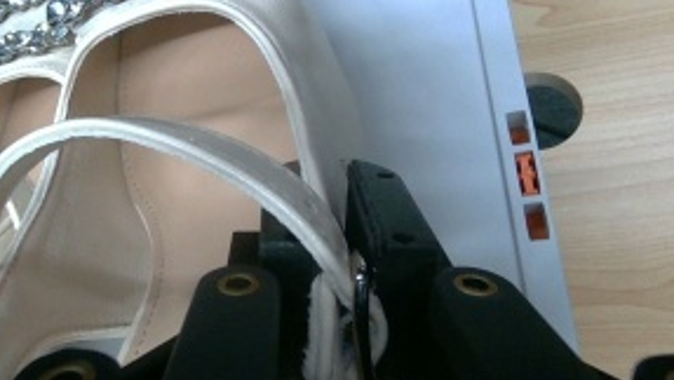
How far is pixel [381, 371] from where the picture was taken? Use mm.
around 82 mm
Which is farther out, pixel [151, 109] or pixel [315, 174]?
pixel [151, 109]
Has pixel [381, 66] got more than 100 mm of space between it and the camera? Yes or no?
yes
Are the camera and pixel [426, 95] separated by more than 400 mm? Yes or no?
no
Pixel [489, 17] is how far from the camera? Use mm.
around 156 mm
Please tell me the depth of pixel [339, 52] as seen from the camera. Use mm.
around 167 mm
